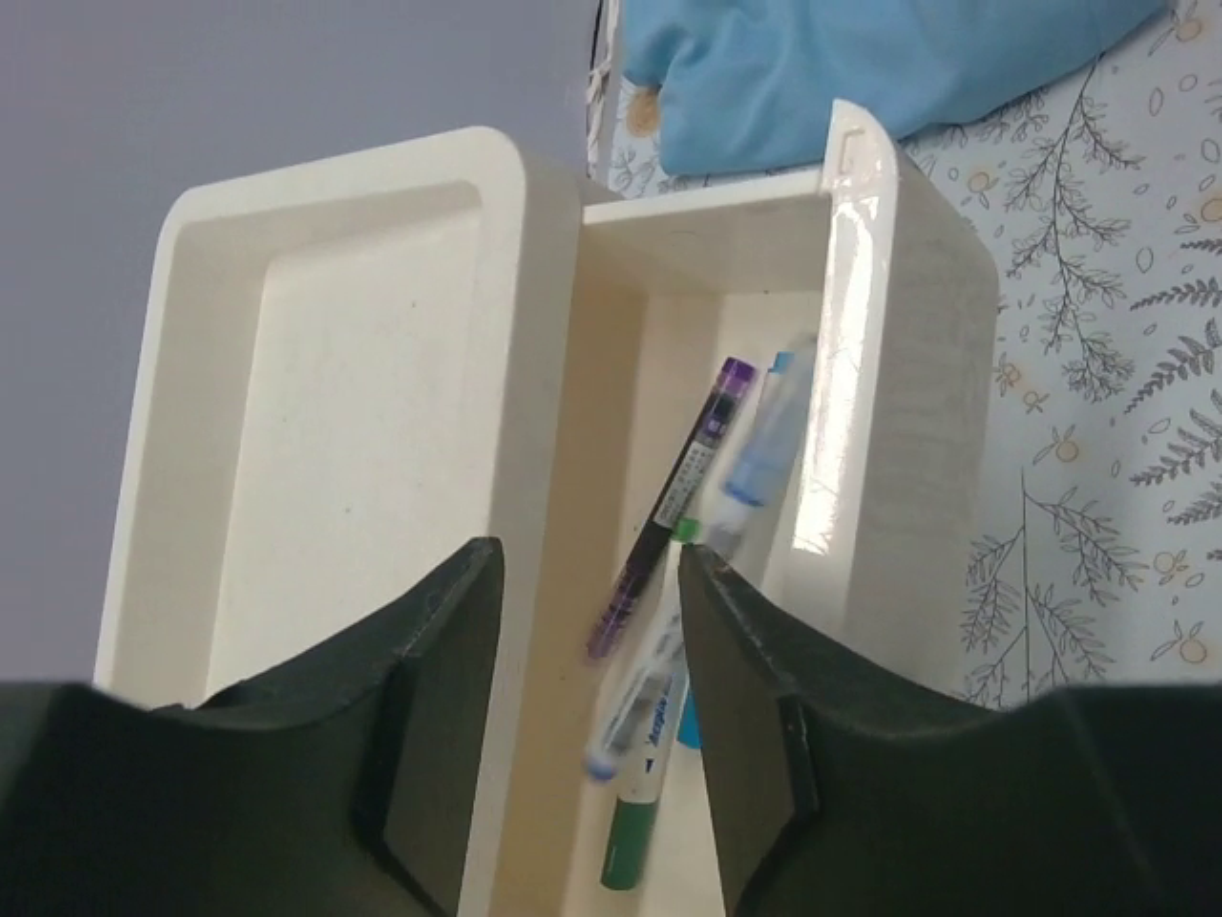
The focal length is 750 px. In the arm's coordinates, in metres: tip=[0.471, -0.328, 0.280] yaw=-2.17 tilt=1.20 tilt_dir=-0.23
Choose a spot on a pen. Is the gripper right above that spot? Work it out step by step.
Pen: pixel (736, 377)
Going straight down, the gripper lands at: (988, 581)
Gap right in the picture ≈ -0.019 m
Gap up in the picture ≈ 0.060 m
Picture right, in the arm's axes = (cos(yaw), sin(yaw)) = (cos(-2.17), sin(-2.17)) = (-0.564, -0.826)
Picture up, in the arm's axes = (-sin(yaw), cos(yaw)) = (0.826, -0.564)
Move = gap right × picture right + gap up × picture up = -0.019 × (-0.564, -0.826) + 0.060 × (0.826, -0.564) = (0.060, -0.018) m
Target = tip + move = (0.471, -0.328) + (0.060, -0.018) = (0.531, -0.346) m
Length of the move = √(0.060² + (-0.018)²) = 0.063 m
Lined up (within 0.02 m)? 0.063 ≥ 0.02, so no
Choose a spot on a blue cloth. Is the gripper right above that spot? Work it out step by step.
Blue cloth: pixel (749, 71)
Going straight down, the gripper lands at: (988, 581)
Gap right in the picture ≈ -0.088 m
Gap up in the picture ≈ 0.280 m
Picture right, in the arm's axes = (cos(yaw), sin(yaw)) = (cos(-2.17), sin(-2.17)) = (-0.564, -0.826)
Picture up, in the arm's axes = (-sin(yaw), cos(yaw)) = (0.826, -0.564)
Move = gap right × picture right + gap up × picture up = -0.088 × (-0.564, -0.826) + 0.280 × (0.826, -0.564) = (0.281, -0.085) m
Target = tip + move = (0.471, -0.328) + (0.281, -0.085) = (0.752, -0.413) m
Length of the move = √(0.281² + (-0.085)²) = 0.294 m
Lined up (within 0.02 m)? 0.294 ≥ 0.02, so no
